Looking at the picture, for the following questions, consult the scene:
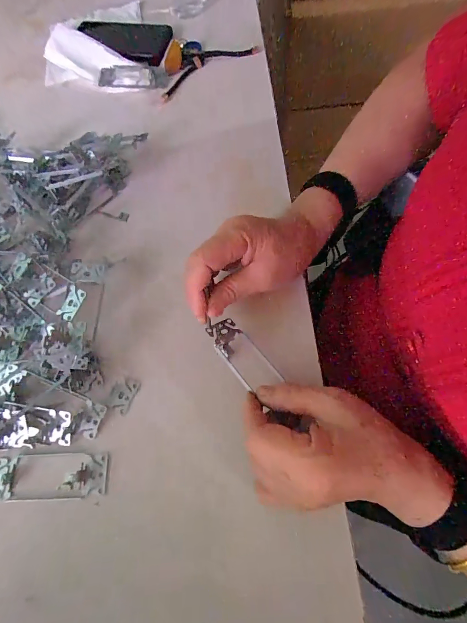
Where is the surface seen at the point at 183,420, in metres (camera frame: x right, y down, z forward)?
(-0.046, 0.100, 0.302)

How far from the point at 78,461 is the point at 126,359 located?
0.10 m

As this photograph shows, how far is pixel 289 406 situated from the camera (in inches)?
10.25

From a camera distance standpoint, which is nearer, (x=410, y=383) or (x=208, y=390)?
(x=410, y=383)

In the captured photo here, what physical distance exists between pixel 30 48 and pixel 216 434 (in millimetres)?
765

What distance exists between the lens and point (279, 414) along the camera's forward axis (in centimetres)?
25.9

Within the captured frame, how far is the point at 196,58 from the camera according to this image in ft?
1.53

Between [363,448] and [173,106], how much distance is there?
1.550 feet

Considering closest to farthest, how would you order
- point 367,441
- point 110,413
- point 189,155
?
1. point 367,441
2. point 110,413
3. point 189,155

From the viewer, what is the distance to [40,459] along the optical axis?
300mm

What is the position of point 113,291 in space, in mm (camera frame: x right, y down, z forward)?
(-126, -21, 339)

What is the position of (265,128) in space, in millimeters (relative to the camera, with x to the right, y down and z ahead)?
(45, -256, 443)

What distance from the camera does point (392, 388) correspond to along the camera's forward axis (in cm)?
27.9

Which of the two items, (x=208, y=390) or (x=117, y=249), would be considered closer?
(x=208, y=390)

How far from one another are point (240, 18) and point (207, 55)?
18.2cm

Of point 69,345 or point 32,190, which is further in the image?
point 32,190

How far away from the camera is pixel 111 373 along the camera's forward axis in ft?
1.05

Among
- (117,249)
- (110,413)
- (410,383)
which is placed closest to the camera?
(410,383)

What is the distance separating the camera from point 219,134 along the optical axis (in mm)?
436

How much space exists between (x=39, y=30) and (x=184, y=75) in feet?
1.08

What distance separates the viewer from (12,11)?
1.811 ft

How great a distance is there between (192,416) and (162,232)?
21.9cm

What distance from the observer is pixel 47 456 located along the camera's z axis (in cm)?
30.0
